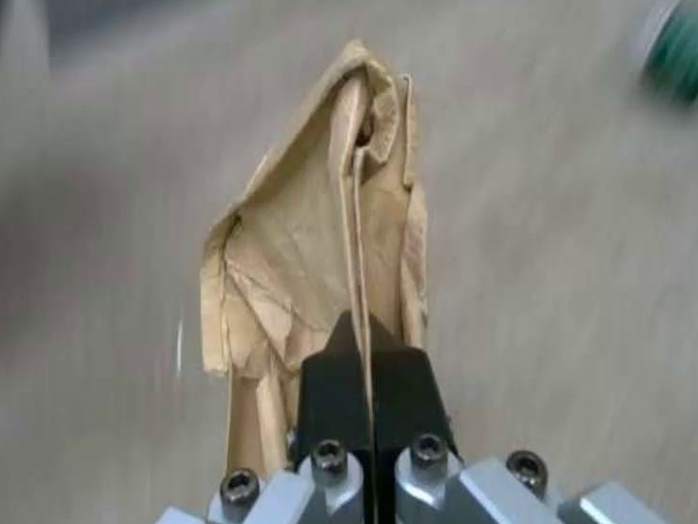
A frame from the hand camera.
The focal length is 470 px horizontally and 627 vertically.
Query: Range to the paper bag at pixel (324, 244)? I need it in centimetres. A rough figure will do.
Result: 16 centimetres.
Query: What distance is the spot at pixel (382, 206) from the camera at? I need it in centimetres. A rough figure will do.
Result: 15 centimetres.
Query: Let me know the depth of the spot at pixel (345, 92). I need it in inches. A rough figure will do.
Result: 6 inches.
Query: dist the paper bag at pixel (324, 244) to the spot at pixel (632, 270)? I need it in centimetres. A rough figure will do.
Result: 34 centimetres.
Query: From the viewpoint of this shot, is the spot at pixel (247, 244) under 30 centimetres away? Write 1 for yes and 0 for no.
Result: 1
